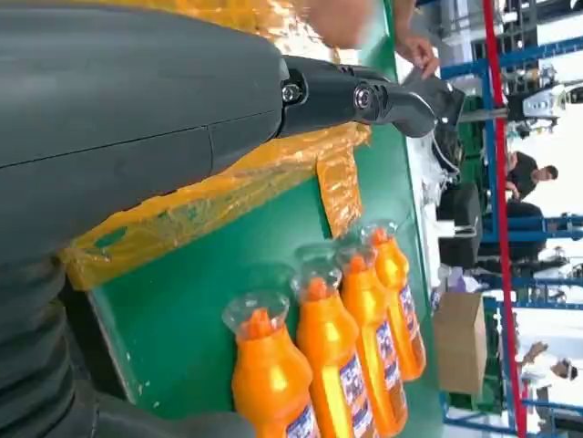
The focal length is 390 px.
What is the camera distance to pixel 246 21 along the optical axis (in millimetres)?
420

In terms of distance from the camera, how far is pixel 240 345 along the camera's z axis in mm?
371

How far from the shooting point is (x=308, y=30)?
53.4cm

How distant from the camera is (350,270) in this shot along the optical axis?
55.4cm

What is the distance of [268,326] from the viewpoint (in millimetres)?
368

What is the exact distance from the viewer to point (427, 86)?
0.95 metres

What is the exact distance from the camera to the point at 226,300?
392 mm

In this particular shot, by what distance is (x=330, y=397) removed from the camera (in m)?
0.44

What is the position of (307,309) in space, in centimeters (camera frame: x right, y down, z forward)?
(2.0, 10.6, 45.7)

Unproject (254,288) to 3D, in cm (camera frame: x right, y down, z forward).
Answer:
(-3.9, 7.6, 43.0)

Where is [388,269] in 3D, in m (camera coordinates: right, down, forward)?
(0.159, 0.083, 0.627)

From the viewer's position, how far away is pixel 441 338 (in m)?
1.01

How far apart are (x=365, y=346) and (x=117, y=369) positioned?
1.141 feet
